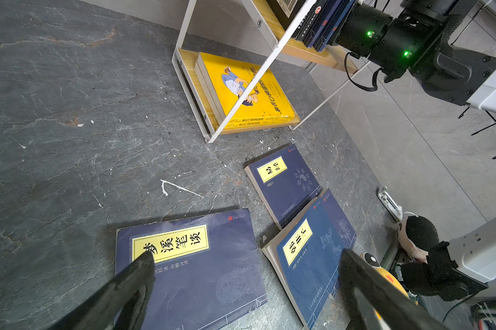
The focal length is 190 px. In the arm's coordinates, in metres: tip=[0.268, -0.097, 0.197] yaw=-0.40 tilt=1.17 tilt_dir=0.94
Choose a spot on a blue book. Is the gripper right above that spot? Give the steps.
Blue book: at (280, 175)
Spot straight below the gripper: (172, 289)
Gap right in the picture ≈ 0.186 m
Gap up in the picture ≈ 0.201 m
Picture right, in the arm's axes = (cos(yaw), sin(yaw)) = (cos(-0.40), sin(-0.40)) = (0.921, -0.389)
Picture up, in the arm's axes = (-sin(yaw), cos(yaw)) = (0.389, 0.921)
Move = gap right × picture right + gap up × picture up = 0.186 × (0.921, -0.389) + 0.201 × (0.389, 0.921) = (0.249, 0.113) m
Target = tip + move = (0.268, -0.097) + (0.249, 0.113) = (0.517, 0.016) m
Distance to move = √(0.249² + 0.113²) = 0.273 m
Lined up (within 0.02 m)? 0.273 ≥ 0.02, so no
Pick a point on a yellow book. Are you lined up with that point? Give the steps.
Yellow book: at (225, 75)
Spot straight below the gripper: (172, 289)
Gap right in the picture ≈ 0.013 m
Gap up in the picture ≈ 0.332 m
Picture right, in the arm's axes = (cos(yaw), sin(yaw)) = (cos(-0.40), sin(-0.40)) = (0.921, -0.389)
Picture up, in the arm's axes = (-sin(yaw), cos(yaw)) = (0.389, 0.921)
Move = gap right × picture right + gap up × picture up = 0.013 × (0.921, -0.389) + 0.332 × (0.389, 0.921) = (0.141, 0.301) m
Target = tip + move = (0.268, -0.097) + (0.141, 0.301) = (0.409, 0.204) m
Distance to move = √(0.141² + 0.301²) = 0.332 m
Lined up (within 0.02 m)? 0.332 ≥ 0.02, so no
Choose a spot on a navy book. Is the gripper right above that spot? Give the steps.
Navy book: at (310, 249)
Spot straight below the gripper: (172, 289)
Gap right in the picture ≈ 0.234 m
Gap up in the picture ≈ 0.063 m
Picture right, in the arm's axes = (cos(yaw), sin(yaw)) = (cos(-0.40), sin(-0.40)) = (0.921, -0.389)
Picture up, in the arm's axes = (-sin(yaw), cos(yaw)) = (0.389, 0.921)
Move = gap right × picture right + gap up × picture up = 0.234 × (0.921, -0.389) + 0.063 × (0.389, 0.921) = (0.240, -0.033) m
Target = tip + move = (0.268, -0.097) + (0.240, -0.033) = (0.508, -0.130) m
Distance to move = √(0.240² + (-0.033)²) = 0.242 m
Lined up (within 0.02 m)? 0.242 ≥ 0.02, so no
